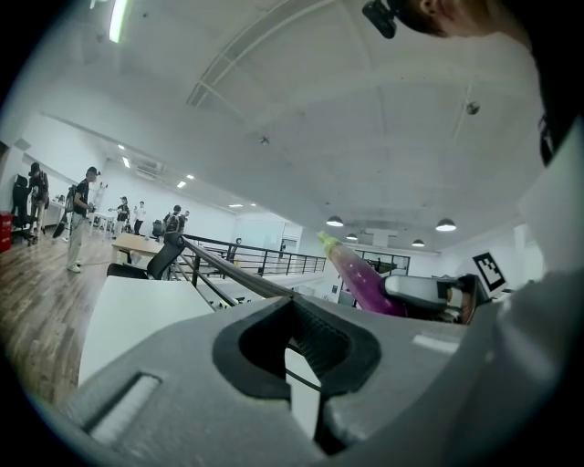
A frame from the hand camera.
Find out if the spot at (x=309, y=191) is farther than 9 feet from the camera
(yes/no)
yes
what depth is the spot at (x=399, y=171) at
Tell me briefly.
9.8 feet from the camera.
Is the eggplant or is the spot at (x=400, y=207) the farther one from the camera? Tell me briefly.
Looks like the spot at (x=400, y=207).
